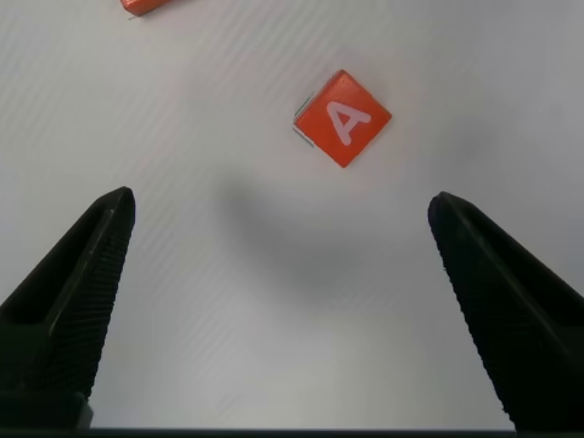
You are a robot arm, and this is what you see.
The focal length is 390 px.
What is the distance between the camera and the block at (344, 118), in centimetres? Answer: Close to 16.7 centimetres.
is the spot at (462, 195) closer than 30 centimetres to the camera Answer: yep
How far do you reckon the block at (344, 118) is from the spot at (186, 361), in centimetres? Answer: My estimate is 15.4 centimetres.
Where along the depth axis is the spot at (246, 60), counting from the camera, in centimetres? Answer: That's 17.2 centimetres.
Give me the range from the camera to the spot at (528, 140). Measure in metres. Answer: Somewhere near 0.190 metres.
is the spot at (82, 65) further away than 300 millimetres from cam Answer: nope
